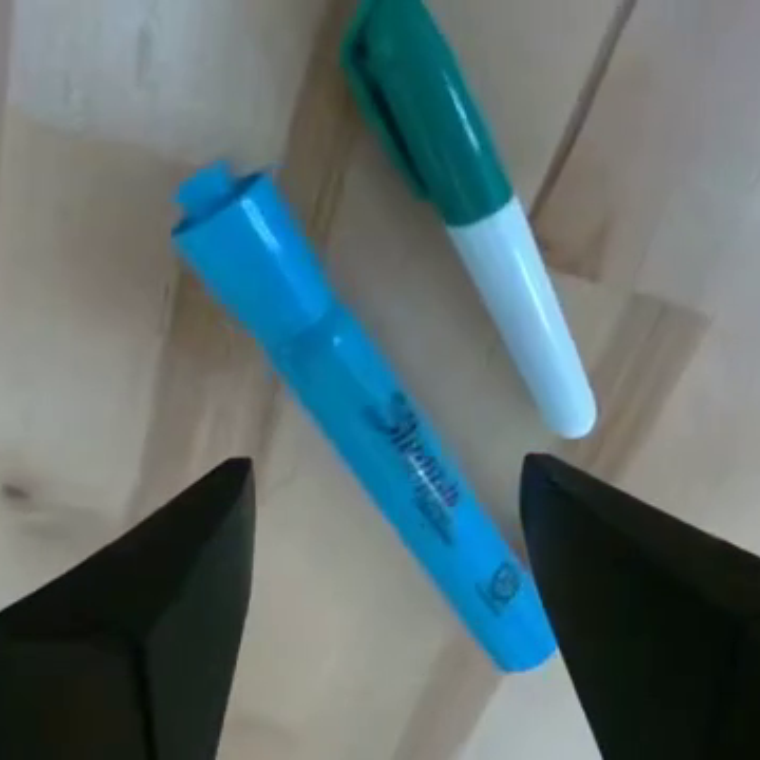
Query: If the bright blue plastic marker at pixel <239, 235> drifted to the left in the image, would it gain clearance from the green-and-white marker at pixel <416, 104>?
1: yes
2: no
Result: 1
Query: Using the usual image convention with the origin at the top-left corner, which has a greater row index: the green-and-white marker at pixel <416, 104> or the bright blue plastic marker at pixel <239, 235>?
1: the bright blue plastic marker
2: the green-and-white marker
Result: 1
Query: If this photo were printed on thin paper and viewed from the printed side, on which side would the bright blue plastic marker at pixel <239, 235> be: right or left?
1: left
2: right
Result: 1
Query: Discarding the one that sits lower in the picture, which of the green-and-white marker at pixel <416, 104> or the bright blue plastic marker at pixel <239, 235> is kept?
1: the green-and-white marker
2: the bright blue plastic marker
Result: 1
